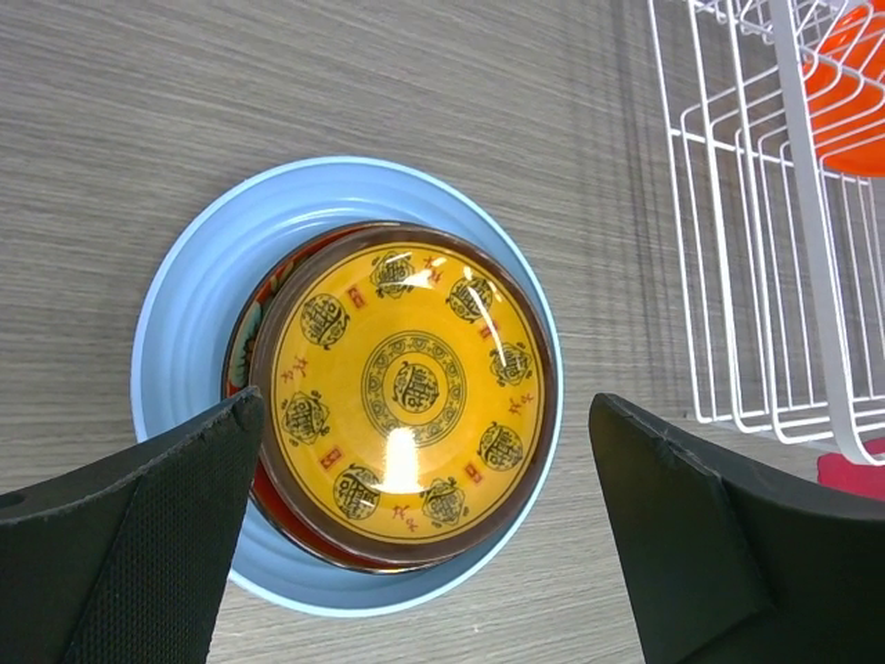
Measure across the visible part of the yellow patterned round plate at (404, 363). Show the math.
True size: about 14.9 cm
Edge pixels: (385, 229), (425, 561)
Size in pixels = sqrt((425 - 385)^2 + (561 - 229)^2) = 334 px
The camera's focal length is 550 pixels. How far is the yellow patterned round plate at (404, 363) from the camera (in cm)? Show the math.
Depth = focal length * true size / size in pixels = 550 * 14.9 / 334 = 24.5 cm
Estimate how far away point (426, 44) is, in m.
0.306
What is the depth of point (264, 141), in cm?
25.5
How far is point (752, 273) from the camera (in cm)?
41.9
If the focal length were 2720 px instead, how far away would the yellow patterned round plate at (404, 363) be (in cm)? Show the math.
Depth = focal length * true size / size in pixels = 2720 * 14.9 / 334 = 121.3 cm
